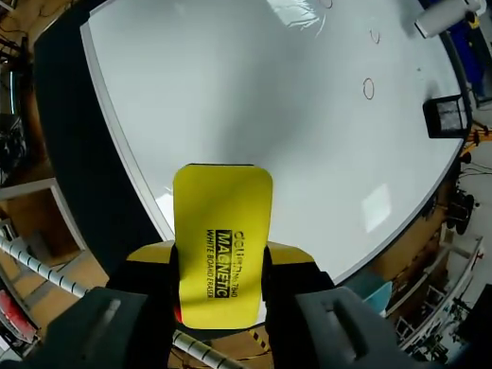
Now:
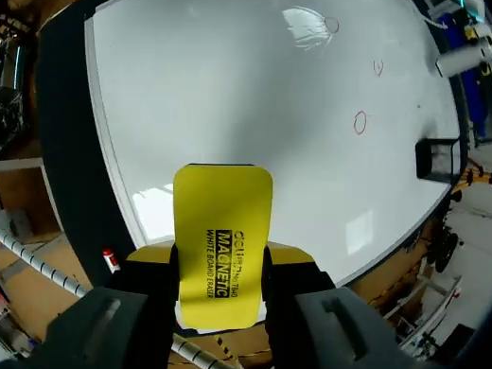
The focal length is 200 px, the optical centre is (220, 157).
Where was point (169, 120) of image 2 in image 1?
[186, 113]
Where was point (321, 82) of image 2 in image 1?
[325, 57]
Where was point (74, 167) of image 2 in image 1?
[90, 179]
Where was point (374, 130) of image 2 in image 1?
[381, 96]
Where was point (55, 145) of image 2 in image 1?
[66, 159]
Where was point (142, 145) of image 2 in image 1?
[161, 142]
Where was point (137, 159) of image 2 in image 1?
[158, 157]
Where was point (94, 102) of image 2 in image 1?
[102, 108]
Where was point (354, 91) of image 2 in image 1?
[356, 61]
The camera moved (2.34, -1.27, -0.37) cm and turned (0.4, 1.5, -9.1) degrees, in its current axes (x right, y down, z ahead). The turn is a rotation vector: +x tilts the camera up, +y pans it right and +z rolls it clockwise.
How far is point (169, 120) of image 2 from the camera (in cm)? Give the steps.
In image 1: (186, 113)
Lens distortion: small
With the camera's turn undone = (186, 113) rotated by (-0.4, -1.5, 9.1) degrees = (188, 109)
Disparity in x = 188 - 169 = 19 px
Pixels from centre = 188 - 220 = -32 px
Depth = (focal length * move right - pixels from centre * move ahead) / disparity = (200 * 2.34 - (-32) * (-0.37)) / 19 = (468 - 11.84) / 19 = 456.16 / 19 = 24.0 cm
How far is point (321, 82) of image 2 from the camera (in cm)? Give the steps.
In image 1: (325, 57)
Lens distortion: too large to triangulate
Estimated depth ~ 23.6 cm
